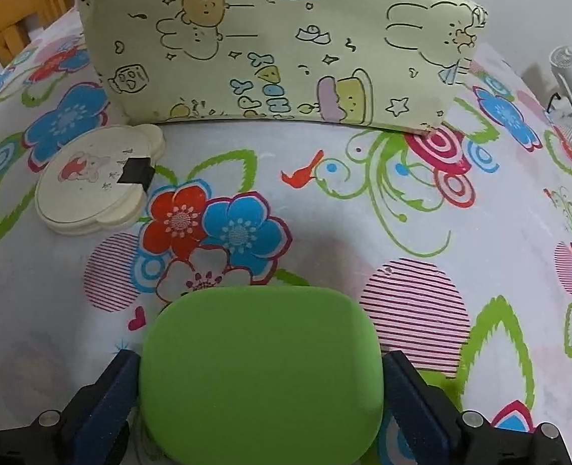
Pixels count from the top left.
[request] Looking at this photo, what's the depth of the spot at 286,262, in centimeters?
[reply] About 13.1 centimeters.
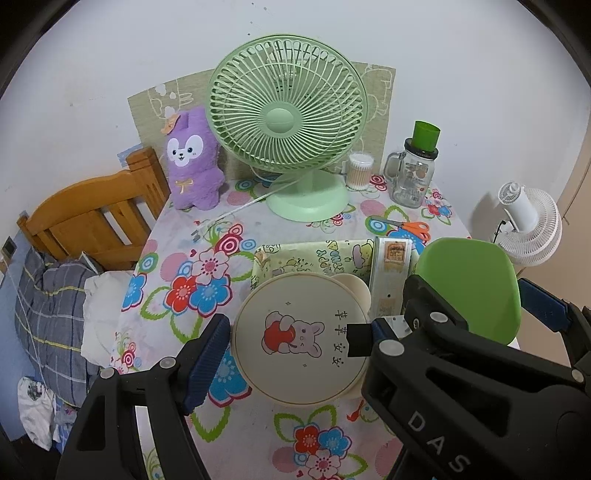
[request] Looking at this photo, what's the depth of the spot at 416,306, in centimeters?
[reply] About 8.4 centimeters.
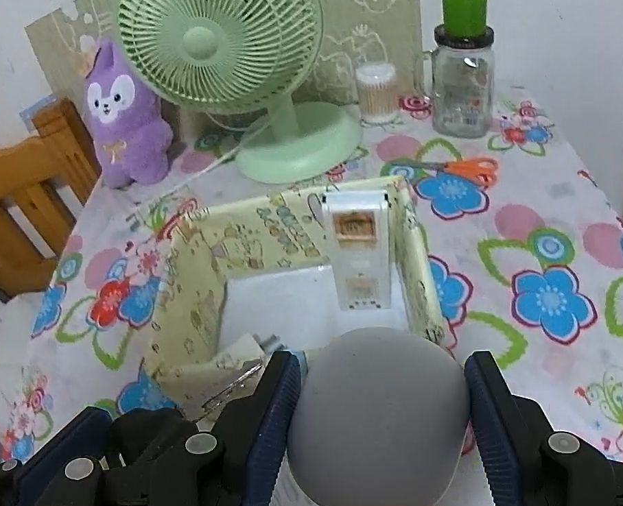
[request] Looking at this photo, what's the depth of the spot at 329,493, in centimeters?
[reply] About 9.8 centimeters.
